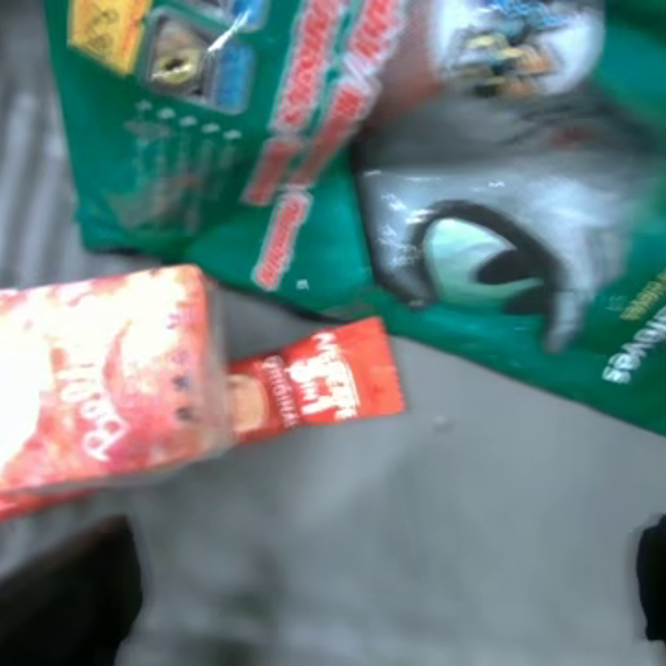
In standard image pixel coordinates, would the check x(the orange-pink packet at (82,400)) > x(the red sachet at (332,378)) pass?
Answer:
No
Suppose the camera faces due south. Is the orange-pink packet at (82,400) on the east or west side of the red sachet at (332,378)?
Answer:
East
